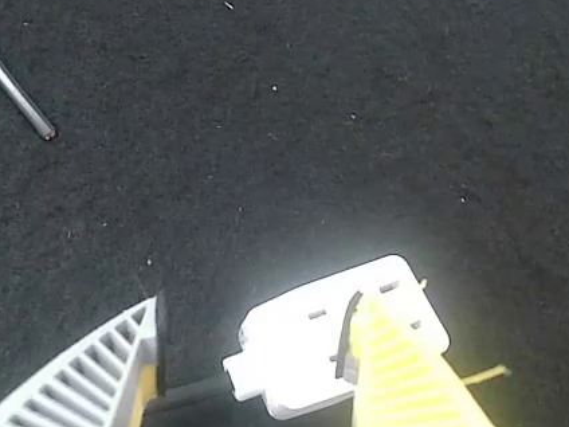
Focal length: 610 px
Input: From the camera, how far is the socket at (306, 352)? [inches] Reply in plain English.
Output: In this image, the depth of the socket at (306, 352) is roughly 6.1 in.
Input: Range to pixel (482, 141)? [inches] Reply in plain English.
Output: The estimated depth of pixel (482, 141) from the camera is 8.7 in.
Input: What distance is pixel (442, 18) from the camera at? [inches] Reply in plain English.
Output: From where the picture was taken, pixel (442, 18) is about 9.7 in away.
Input: Need the closer of pixel (101, 377) and pixel (542, 298) to the camera. Reply in plain English.
Output: Of pixel (101, 377) and pixel (542, 298), the one in front from the camera's view is pixel (101, 377).
Input: Where along the depth axis is pixel (346, 106), counting from the camera? [inches] Reply in plain English.
Output: Seen from the camera, pixel (346, 106) lies at a depth of 8.6 in.
Input: How far is pixel (560, 373) from where the picture was taken? [inches] Reply in plain English.
Output: The photo places pixel (560, 373) at a depth of 7.3 in.
Input: Roughly how far is pixel (482, 141) from the socket at (306, 352) in the actual scene? [inches] Reply in plain English.
Output: In the real scene, pixel (482, 141) and the socket at (306, 352) are separated by 4.3 in, point to point.
